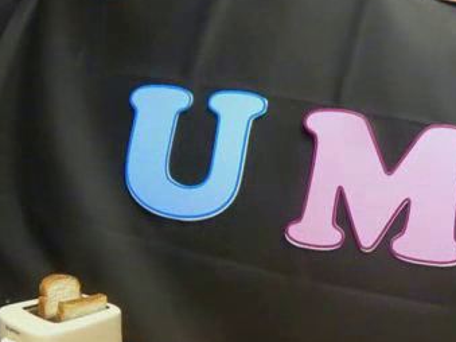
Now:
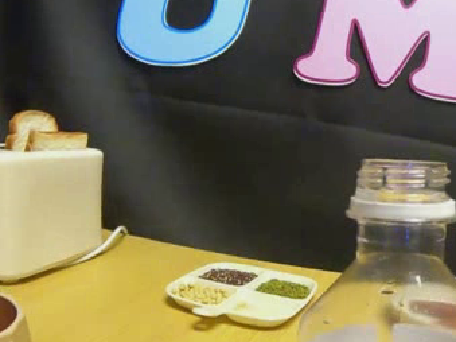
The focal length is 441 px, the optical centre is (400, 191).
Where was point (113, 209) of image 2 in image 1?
[133, 341]
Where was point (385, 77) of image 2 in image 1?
[367, 243]
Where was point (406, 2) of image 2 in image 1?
[389, 168]
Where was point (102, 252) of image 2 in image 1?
out of view
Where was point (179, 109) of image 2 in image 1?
[185, 258]
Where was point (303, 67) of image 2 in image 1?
[293, 232]
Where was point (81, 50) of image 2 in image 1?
[94, 190]
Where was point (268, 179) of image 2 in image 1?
[266, 326]
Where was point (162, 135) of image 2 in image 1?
[172, 278]
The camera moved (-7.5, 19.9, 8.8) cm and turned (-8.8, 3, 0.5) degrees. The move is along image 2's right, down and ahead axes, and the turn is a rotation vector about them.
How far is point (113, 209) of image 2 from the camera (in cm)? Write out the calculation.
Same point in image 1: (133, 341)
Lens distortion: too large to triangulate
Depth by eye ≈ 69.9 cm
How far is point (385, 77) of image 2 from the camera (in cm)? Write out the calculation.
Same point in image 1: (367, 243)
Lens distortion: too large to triangulate
Depth by eye ≈ 72.0 cm
